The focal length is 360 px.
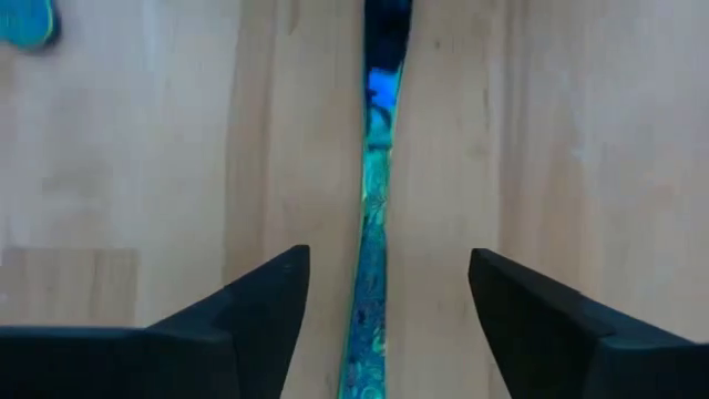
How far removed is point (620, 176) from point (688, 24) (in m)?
0.077

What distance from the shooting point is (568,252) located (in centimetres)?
14.7

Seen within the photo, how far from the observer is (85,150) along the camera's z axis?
0.128m

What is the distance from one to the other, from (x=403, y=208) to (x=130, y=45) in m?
0.120

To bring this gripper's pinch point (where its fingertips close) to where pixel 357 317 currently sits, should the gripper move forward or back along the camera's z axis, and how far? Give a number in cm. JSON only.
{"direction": "forward", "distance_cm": 2.5}

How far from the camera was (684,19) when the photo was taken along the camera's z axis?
159mm

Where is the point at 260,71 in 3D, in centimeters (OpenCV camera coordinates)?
(-3.7, -5.0, 13.7)

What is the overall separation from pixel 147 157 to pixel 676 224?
0.217 m

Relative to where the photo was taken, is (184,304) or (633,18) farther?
(633,18)

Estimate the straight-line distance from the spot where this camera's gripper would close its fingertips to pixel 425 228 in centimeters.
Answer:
3.7

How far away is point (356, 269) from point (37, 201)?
0.382ft

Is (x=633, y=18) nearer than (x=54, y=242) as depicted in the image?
No

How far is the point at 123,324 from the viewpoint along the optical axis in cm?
12.6

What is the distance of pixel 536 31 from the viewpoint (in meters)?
0.151

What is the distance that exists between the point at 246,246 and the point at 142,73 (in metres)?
0.075

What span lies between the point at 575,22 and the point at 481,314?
136 mm

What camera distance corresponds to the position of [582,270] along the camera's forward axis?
0.147 meters

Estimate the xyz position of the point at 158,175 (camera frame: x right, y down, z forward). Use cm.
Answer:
(-7.3, -1.0, 13.1)

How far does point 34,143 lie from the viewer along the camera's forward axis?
0.415 feet

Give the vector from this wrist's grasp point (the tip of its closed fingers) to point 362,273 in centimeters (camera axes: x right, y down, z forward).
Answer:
(-0.8, 0.8, 2.6)

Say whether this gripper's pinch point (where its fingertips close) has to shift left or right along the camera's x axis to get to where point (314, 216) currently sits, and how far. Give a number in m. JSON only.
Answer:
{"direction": "left", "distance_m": 0.027}

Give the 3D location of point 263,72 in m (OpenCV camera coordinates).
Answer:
(-0.036, -0.050, 0.137)

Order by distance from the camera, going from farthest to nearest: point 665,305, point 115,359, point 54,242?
point 665,305
point 54,242
point 115,359

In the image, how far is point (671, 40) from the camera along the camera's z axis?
0.519 feet

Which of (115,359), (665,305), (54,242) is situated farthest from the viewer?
(665,305)

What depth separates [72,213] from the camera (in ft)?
0.415

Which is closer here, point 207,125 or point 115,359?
point 115,359
